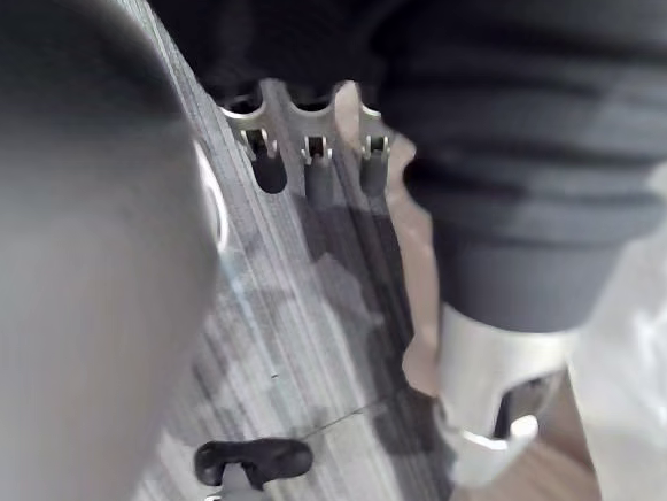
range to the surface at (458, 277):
0.07 meters
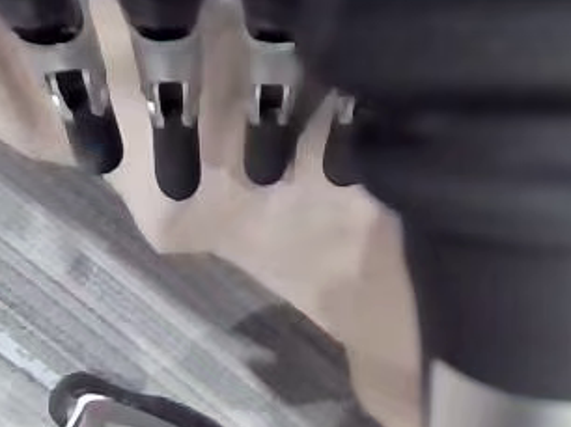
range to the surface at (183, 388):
0.53 meters
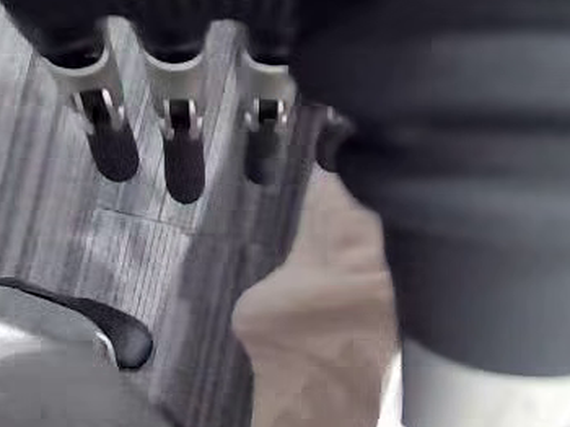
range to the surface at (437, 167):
0.06 meters
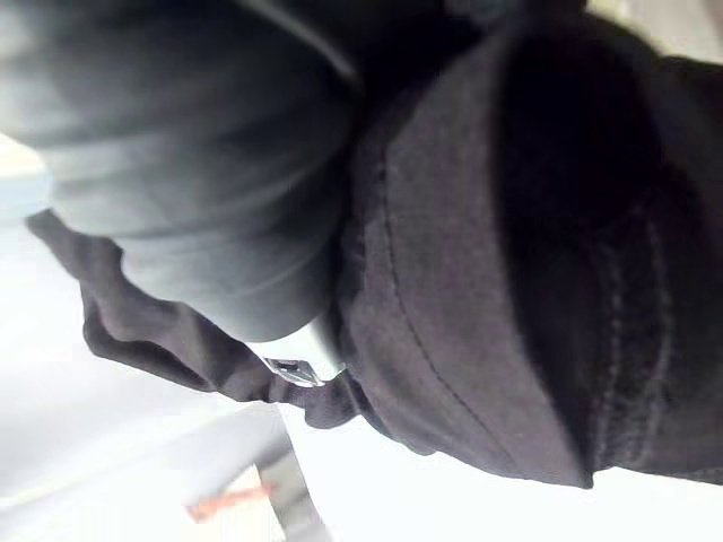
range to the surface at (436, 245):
0.06 meters
